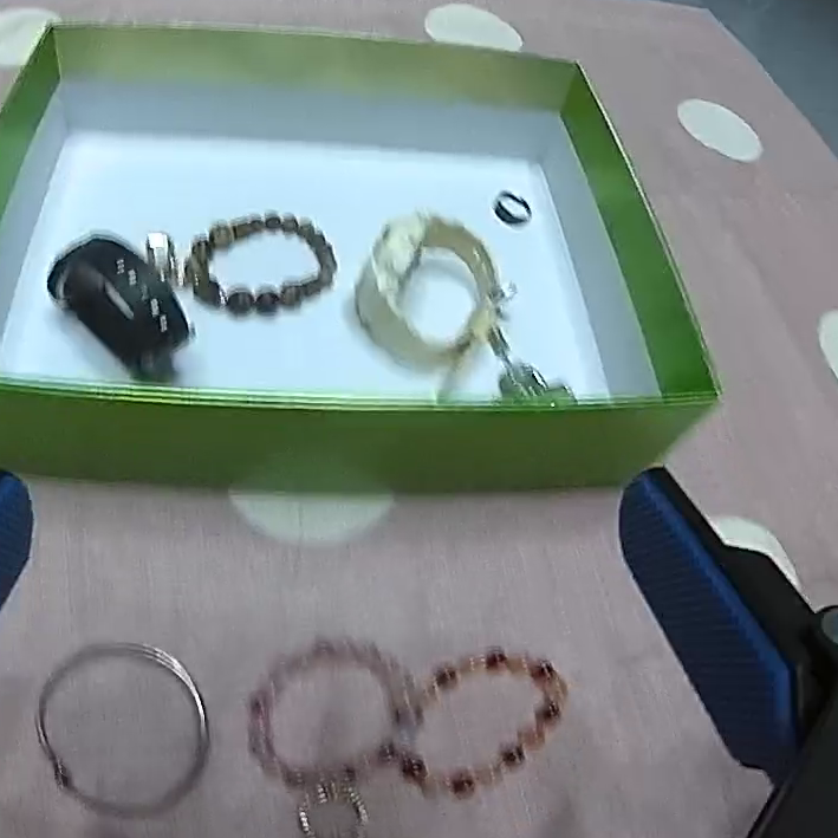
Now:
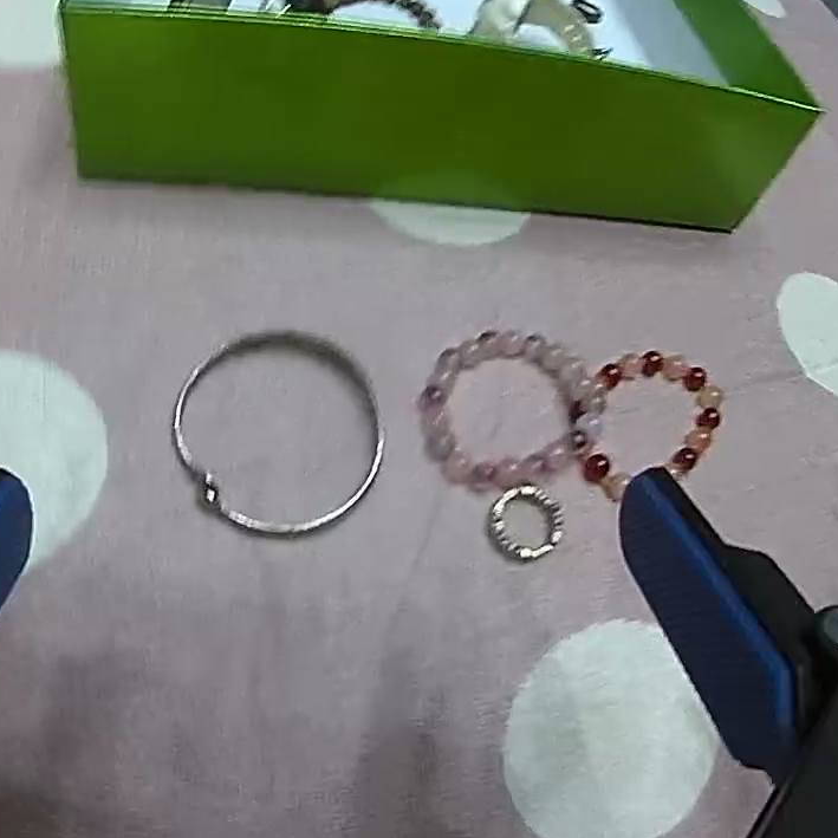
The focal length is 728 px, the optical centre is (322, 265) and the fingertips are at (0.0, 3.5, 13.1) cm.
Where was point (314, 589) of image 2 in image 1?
out of view
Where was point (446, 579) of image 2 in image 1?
out of view
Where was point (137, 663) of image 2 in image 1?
out of view
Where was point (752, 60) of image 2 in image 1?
[665, 313]
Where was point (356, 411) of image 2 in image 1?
[191, 713]
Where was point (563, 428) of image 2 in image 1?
[384, 733]
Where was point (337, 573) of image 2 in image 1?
out of view
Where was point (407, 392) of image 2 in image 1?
[239, 698]
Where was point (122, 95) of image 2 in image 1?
out of view
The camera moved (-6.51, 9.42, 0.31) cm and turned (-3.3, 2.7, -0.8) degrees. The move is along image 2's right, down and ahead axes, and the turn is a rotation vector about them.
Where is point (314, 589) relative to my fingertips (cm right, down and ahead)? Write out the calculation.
Same point in image 1: out of view, so can't triangulate
Depth: about 17.5 cm
Right of the camera: about -0.2 cm
Down from the camera: about 8.4 cm
Offset = (right, down, depth) - fingertips = (-0.2, 8.4, 17.5) - (0.0, 3.5, 13.1) = (-0.2, 4.9, 4.4) cm
Is that point where the fingertips would close? no
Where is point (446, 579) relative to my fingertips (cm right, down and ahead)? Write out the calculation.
Same point in image 1: out of view, so can't triangulate
Depth: about 18.1 cm
Right of the camera: about 3.3 cm
Down from the camera: about 8.5 cm
Offset = (right, down, depth) - fingertips = (3.3, 8.5, 18.1) - (0.0, 3.5, 13.1) = (3.3, 5.0, 5.0) cm
Is that point where the fingertips would close? no
